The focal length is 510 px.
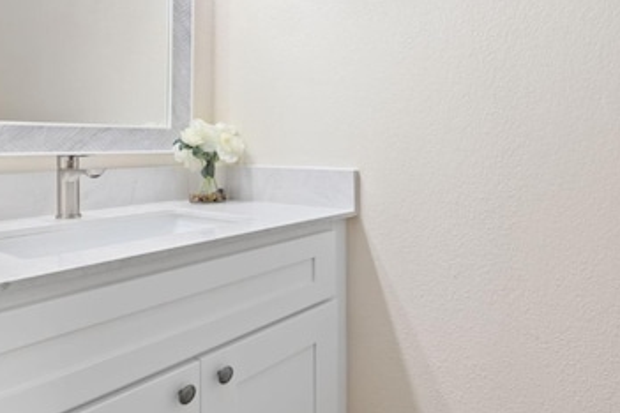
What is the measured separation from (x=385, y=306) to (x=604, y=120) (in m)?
0.68

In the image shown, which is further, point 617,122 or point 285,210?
point 285,210

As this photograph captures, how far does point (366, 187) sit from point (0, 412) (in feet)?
2.65

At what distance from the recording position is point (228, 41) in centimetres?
159

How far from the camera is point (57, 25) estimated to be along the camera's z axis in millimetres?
1365

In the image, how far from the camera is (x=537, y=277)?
40.6 inches

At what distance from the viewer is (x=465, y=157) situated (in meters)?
1.11

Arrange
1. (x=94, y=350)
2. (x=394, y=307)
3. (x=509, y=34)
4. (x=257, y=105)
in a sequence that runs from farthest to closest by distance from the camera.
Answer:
(x=257, y=105) > (x=394, y=307) > (x=509, y=34) > (x=94, y=350)

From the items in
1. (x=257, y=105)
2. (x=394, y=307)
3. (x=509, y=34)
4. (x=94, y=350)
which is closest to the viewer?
(x=94, y=350)

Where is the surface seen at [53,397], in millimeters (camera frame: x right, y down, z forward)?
(-347, 263, 817)

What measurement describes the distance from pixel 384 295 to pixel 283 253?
302mm

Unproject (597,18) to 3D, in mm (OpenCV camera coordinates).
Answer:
(569, -372, 894)

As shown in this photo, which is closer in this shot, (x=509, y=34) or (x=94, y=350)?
(x=94, y=350)

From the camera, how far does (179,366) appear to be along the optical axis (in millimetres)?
970

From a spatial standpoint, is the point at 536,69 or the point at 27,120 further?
the point at 27,120

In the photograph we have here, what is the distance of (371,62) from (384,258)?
495 mm

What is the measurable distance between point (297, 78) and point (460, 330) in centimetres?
79

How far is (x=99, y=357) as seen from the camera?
87cm

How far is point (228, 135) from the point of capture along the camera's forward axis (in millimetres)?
1485

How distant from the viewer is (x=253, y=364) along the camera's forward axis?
109 centimetres

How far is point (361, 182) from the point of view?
1.30m

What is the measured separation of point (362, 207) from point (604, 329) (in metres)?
0.62

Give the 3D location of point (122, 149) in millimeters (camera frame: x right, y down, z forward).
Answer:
(-496, -165, 1487)
